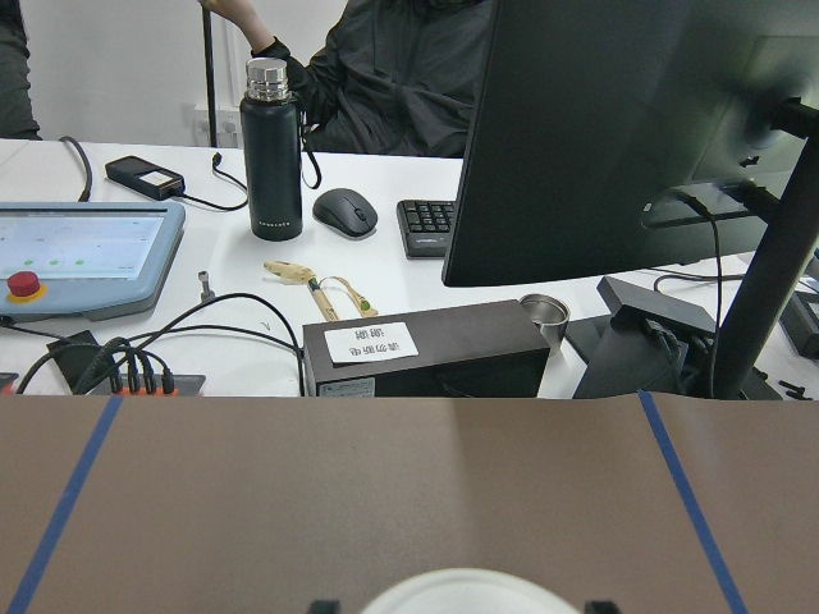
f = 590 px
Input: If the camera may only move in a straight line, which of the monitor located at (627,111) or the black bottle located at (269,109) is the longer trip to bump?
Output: the black bottle
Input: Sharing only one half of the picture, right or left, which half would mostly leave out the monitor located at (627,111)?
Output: left
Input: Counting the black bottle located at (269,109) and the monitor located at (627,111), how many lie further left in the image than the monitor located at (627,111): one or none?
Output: one
